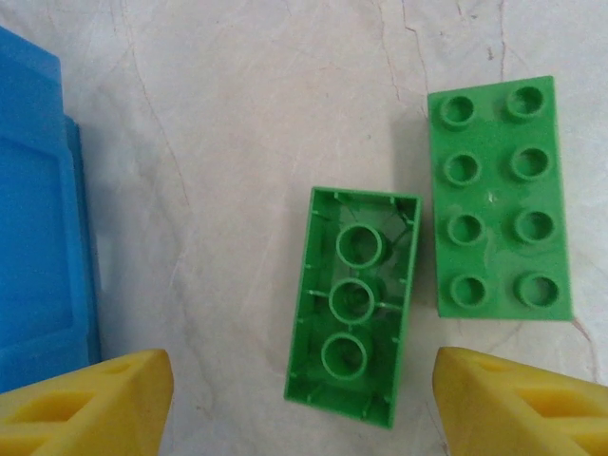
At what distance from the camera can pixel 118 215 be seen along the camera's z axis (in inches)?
6.45

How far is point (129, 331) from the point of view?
0.514ft

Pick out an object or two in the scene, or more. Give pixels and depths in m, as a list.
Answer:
- upturned green brick [352, 304]: 0.112 m
- blue tray [38, 256]: 0.127 m

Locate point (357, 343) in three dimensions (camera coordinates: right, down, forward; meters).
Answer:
(0.016, 0.032, 0.103)

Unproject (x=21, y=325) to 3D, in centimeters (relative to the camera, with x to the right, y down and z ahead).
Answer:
(-8.8, 3.0, 11.7)

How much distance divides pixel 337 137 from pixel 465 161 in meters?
0.048

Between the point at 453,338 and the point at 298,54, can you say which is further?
the point at 298,54

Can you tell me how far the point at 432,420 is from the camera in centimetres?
11.6

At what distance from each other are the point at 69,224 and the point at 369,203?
0.368 ft

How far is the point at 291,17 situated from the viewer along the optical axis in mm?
143

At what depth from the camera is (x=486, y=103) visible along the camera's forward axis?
100mm

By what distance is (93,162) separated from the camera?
0.561ft

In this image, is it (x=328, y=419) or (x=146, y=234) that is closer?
(x=328, y=419)

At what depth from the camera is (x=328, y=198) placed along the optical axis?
11.6 centimetres

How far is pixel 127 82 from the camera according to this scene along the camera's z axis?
16.8cm

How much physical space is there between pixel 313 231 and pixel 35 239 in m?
0.097

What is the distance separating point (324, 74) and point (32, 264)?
12.2cm
